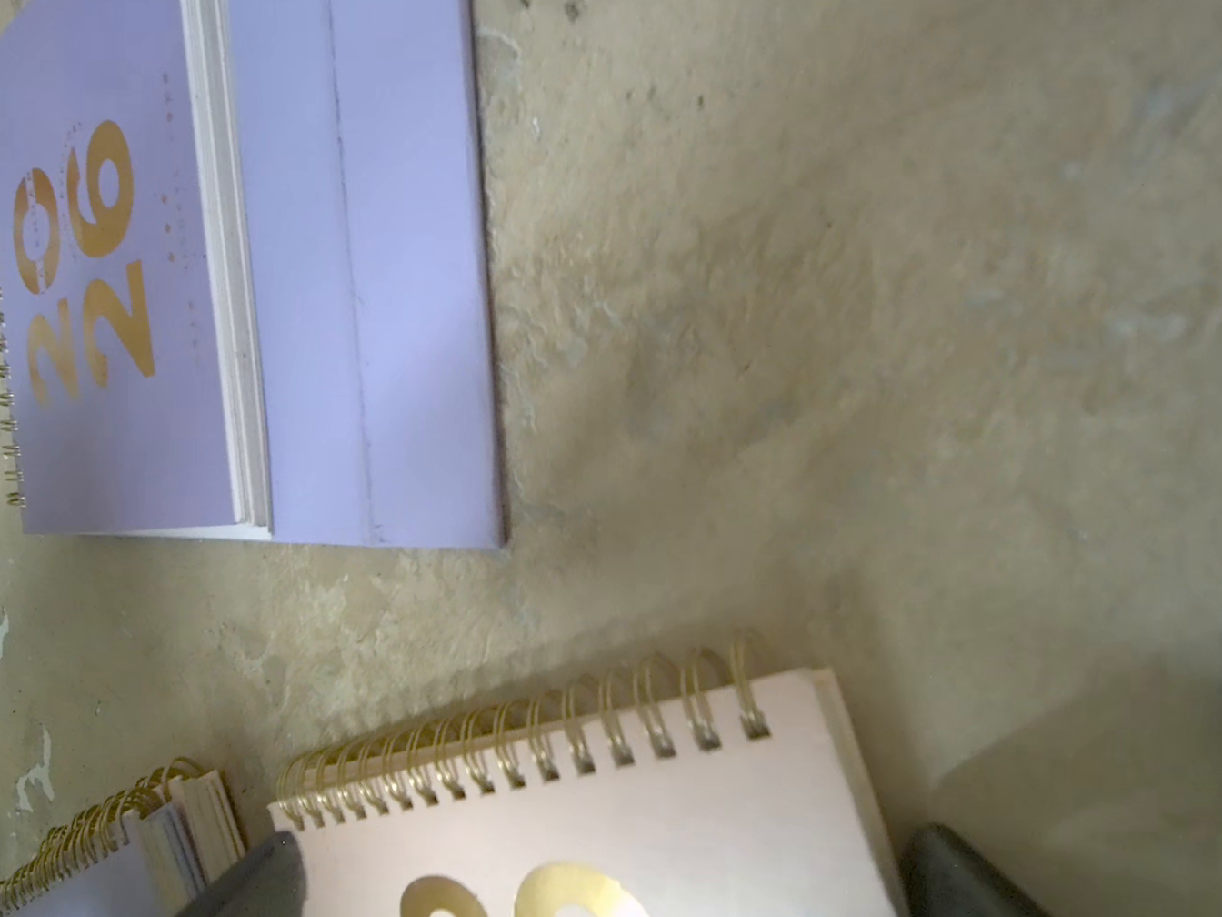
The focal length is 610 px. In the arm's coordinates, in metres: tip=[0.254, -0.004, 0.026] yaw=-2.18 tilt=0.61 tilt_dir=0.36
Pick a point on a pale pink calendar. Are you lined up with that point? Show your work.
Pale pink calendar: at (586, 916)
Where the gripper would land if lowered vertically: (637, 829)
Offset right in the picture ≈ -0.010 m
Offset up in the picture ≈ -0.019 m
Picture right, in the arm's axes = (cos(yaw), sin(yaw)) = (cos(-2.18), sin(-2.18)) = (-0.572, -0.820)
Picture up, in the arm's axes = (-sin(yaw), cos(yaw)) = (0.820, -0.572)
Move = offset right × picture right + offset up × picture up = -0.010 × (-0.572, -0.820) + (-0.019) × (0.820, -0.572) = (-0.010, 0.019) m
New position = tip + move = (0.254, -0.004) + (-0.010, 0.019) = (0.244, 0.015) m
Length of the move = √((-0.010)² + 0.019²) = 0.021 m
Lined up (within 0.02 m)? 0.021 ≥ 0.02, so no
